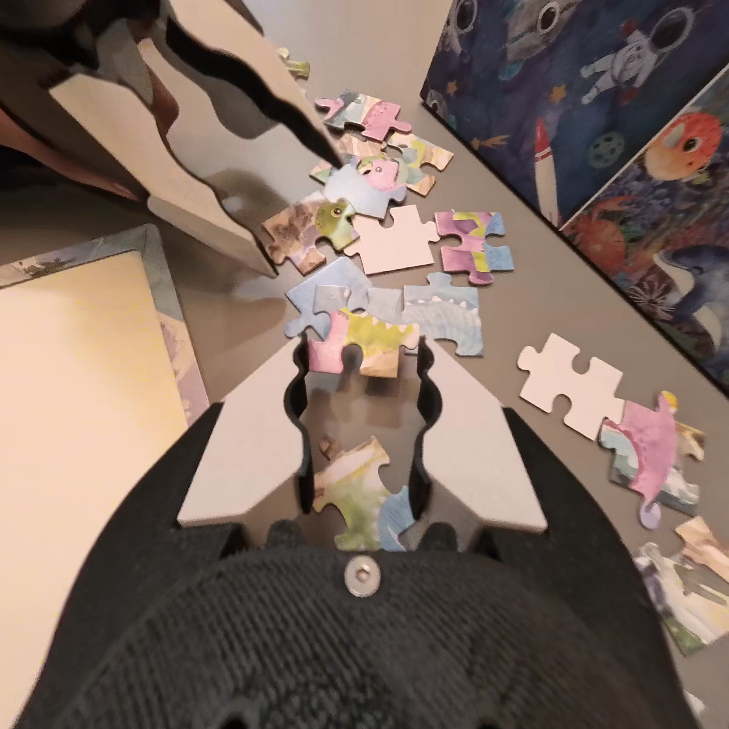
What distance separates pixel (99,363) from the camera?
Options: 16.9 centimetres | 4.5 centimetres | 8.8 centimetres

16.9 centimetres

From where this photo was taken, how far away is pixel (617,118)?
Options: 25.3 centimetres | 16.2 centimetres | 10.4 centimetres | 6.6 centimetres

16.2 centimetres

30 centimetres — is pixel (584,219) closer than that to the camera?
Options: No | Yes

Yes

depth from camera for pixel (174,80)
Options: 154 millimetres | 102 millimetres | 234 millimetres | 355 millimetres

234 millimetres

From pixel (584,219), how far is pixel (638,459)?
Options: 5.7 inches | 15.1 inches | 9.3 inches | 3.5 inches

5.7 inches

